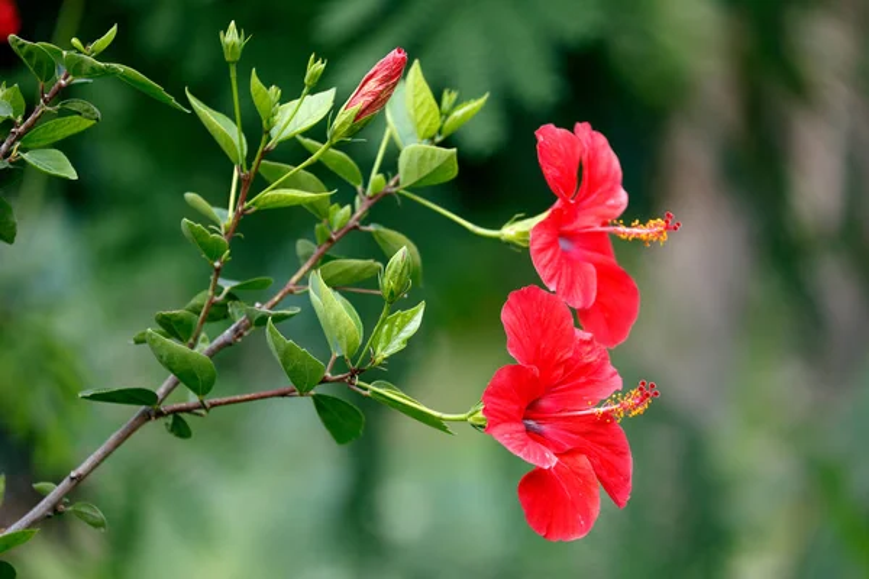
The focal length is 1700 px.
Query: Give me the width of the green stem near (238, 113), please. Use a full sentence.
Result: To grasp the green stem near (238, 113), the gripper must open about 0.2cm.
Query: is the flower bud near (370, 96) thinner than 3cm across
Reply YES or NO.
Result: YES.
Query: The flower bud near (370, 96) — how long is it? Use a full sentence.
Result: At full length, the flower bud near (370, 96) measures close to 4.7cm.
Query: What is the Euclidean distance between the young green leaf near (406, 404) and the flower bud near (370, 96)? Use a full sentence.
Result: Measured point to point, the young green leaf near (406, 404) and the flower bud near (370, 96) are 13.0cm apart.
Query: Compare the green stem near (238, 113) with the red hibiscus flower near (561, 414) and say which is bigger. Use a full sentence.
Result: When sizing up the green stem near (238, 113) and the red hibiscus flower near (561, 414), the larger one is the red hibiscus flower.
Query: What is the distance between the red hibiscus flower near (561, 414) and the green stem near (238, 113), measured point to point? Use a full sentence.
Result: As the crow flies, the red hibiscus flower near (561, 414) to the green stem near (238, 113) is 19.0cm.
